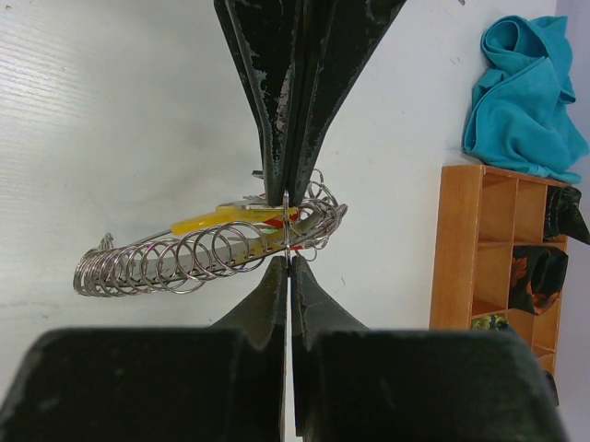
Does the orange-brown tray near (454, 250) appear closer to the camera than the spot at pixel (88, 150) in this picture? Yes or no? No.
